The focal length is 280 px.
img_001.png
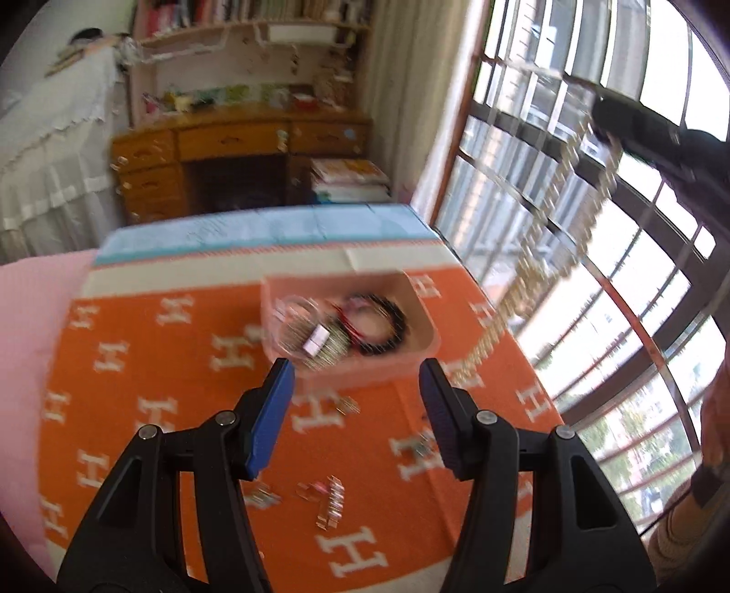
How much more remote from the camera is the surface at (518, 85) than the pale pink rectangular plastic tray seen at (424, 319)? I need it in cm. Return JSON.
{"value_cm": 29.2}
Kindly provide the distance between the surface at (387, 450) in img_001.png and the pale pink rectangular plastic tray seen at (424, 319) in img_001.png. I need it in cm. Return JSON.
{"value_cm": 14.8}
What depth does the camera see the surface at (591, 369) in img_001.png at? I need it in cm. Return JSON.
{"value_cm": 46.8}
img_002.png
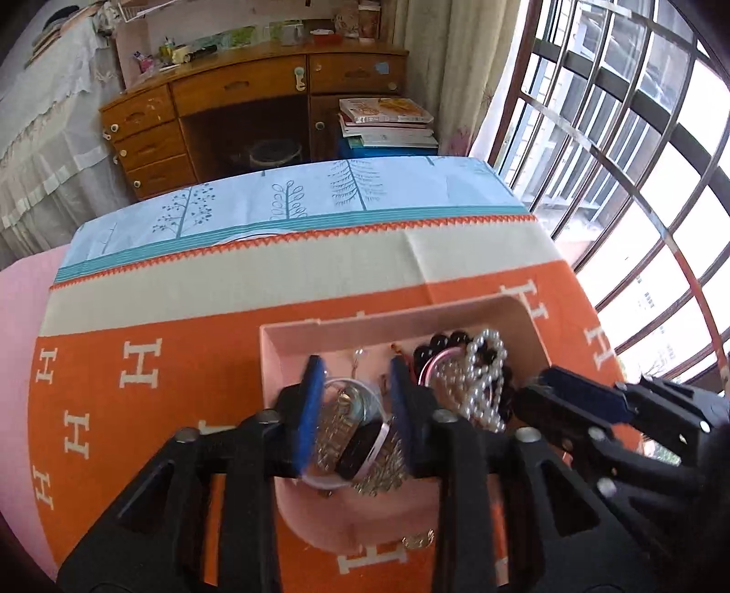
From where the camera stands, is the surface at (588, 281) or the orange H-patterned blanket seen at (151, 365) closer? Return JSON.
{"value": "orange H-patterned blanket seen at (151, 365)"}
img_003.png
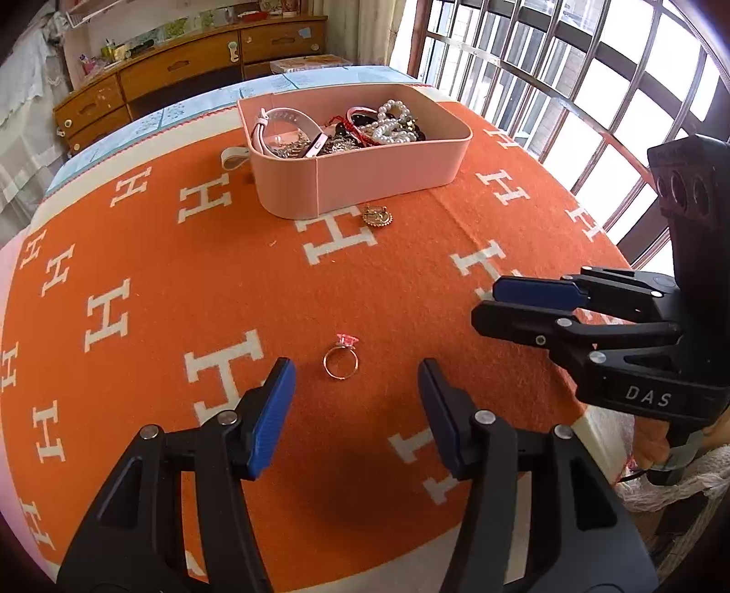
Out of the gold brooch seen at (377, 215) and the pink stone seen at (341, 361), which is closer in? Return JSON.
{"value": "pink stone"}
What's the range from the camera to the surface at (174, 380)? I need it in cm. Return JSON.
{"value_cm": 12.0}
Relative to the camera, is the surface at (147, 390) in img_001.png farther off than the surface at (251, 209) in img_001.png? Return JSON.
{"value": false}
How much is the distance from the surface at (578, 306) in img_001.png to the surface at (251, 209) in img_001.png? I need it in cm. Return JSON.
{"value_cm": 141.0}
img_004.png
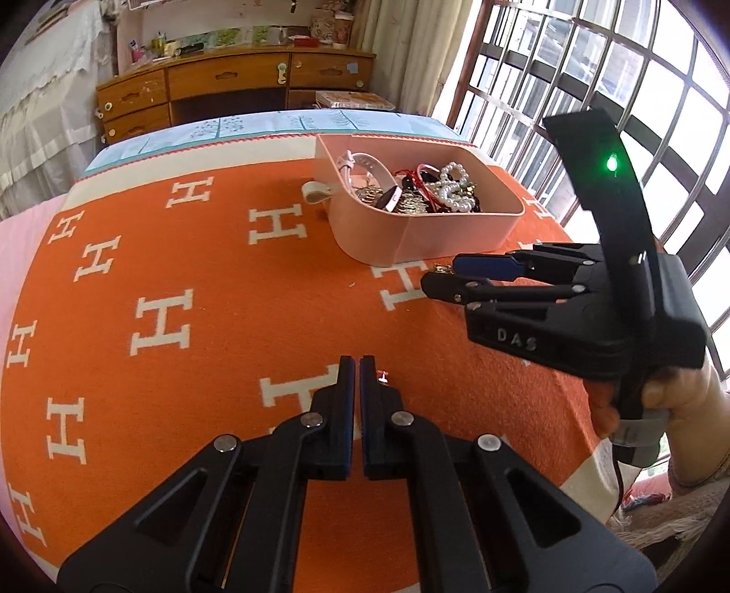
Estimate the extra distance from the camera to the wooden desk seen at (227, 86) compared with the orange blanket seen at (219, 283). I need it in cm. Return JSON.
{"value_cm": 62.3}
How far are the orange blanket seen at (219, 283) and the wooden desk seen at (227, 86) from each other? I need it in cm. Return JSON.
{"value_cm": 107.0}
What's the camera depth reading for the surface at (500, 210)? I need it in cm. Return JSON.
{"value_cm": 25.0}
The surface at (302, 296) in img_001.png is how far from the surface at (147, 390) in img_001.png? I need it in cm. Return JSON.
{"value_cm": 22.3}
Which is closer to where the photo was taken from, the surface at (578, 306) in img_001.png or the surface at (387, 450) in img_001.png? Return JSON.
{"value": "surface at (387, 450) in img_001.png"}
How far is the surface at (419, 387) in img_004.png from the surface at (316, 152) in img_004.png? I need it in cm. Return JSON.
{"value_cm": 21.8}
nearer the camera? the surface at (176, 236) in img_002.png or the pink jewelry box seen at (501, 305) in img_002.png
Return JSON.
{"value": "pink jewelry box seen at (501, 305) in img_002.png"}
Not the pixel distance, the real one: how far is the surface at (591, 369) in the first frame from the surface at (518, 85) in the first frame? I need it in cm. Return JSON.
{"value_cm": 83.6}
